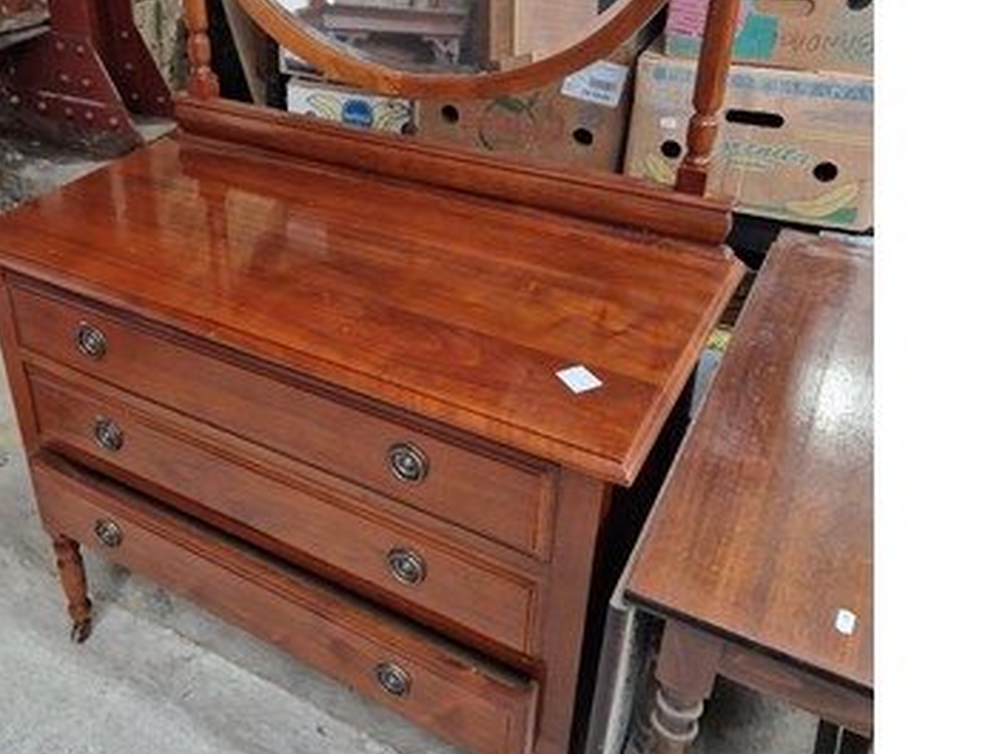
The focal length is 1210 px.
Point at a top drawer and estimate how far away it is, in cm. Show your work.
Position in the image: (297, 419)
Edge pixels: (12, 305), (548, 516)
Span in pixels = sqrt((548 - 12)^2 + (516 - 305)^2) = 576 px
Real span ≈ 73.3 cm
Depth = focal length * real span / span in pixels = 1210 * 73.3 / 576 = 154.0 cm
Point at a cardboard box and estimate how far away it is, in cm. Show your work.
Position in the image: (764, 140)
Edge pixels: (633, 106), (872, 166)
Span in pixels = sqrt((872 - 633)^2 + (166 - 106)^2) = 246 px
Real span ≈ 46.4 cm
Depth = focal length * real span / span in pixels = 1210 * 46.4 / 246 = 228.2 cm
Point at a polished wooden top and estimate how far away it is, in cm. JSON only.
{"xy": [391, 288], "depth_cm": 155.3}
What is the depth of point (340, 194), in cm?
178.1
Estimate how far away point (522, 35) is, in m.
1.69
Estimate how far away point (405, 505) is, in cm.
150.7
